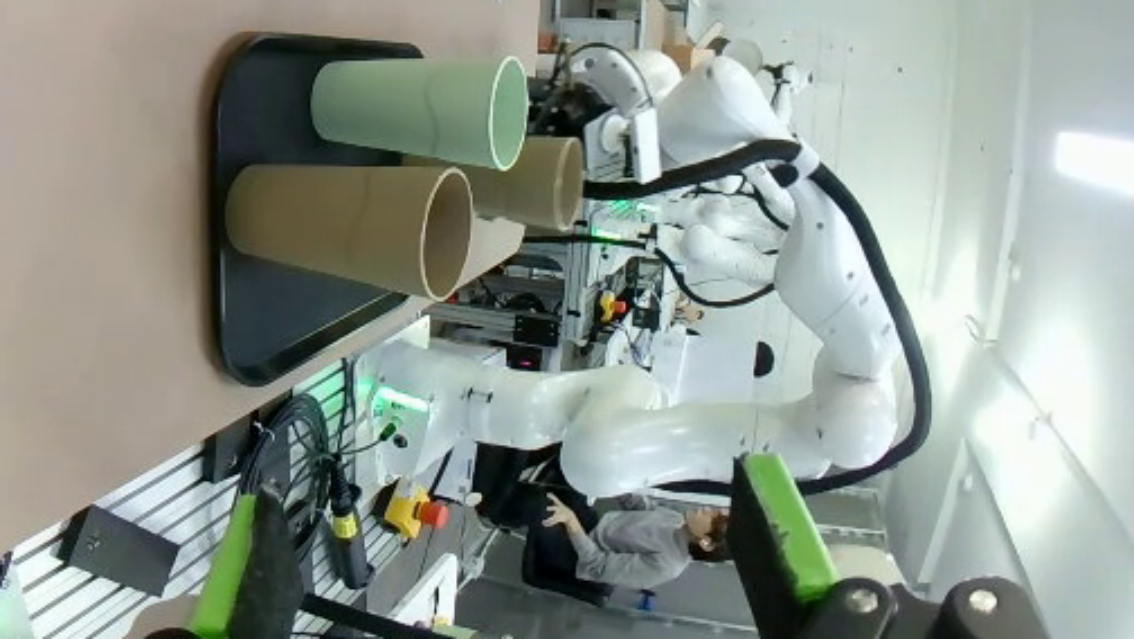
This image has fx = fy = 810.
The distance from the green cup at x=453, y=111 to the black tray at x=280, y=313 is 21.3 centimeters.
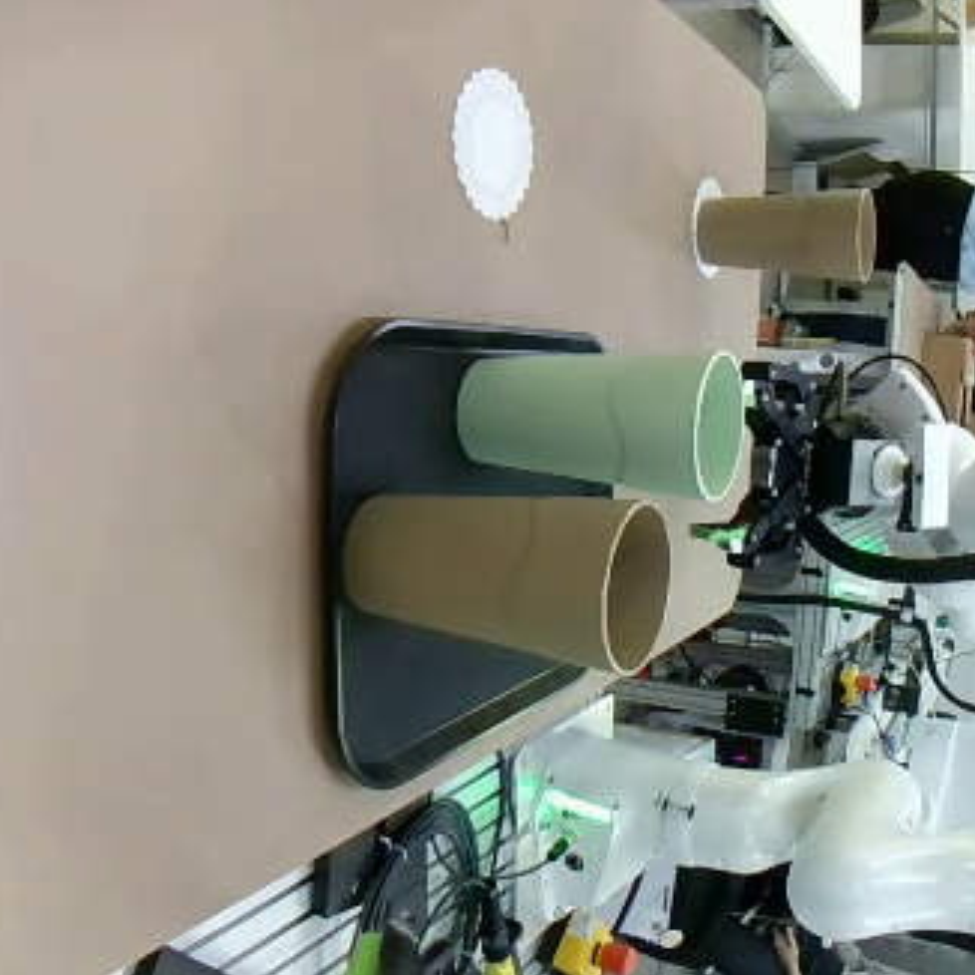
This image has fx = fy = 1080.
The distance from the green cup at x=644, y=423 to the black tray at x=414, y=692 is 21.3 centimeters.
